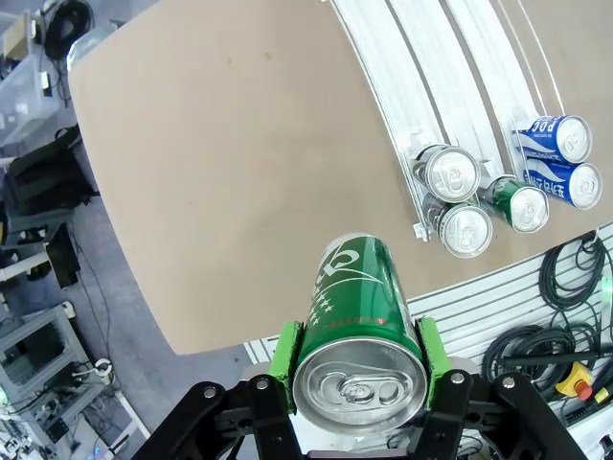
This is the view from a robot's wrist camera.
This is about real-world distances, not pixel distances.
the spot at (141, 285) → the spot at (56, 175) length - 124 centimeters
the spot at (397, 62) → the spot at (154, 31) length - 39 centimeters
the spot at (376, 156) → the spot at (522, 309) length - 48 centimeters
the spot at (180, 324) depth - 59 centimeters
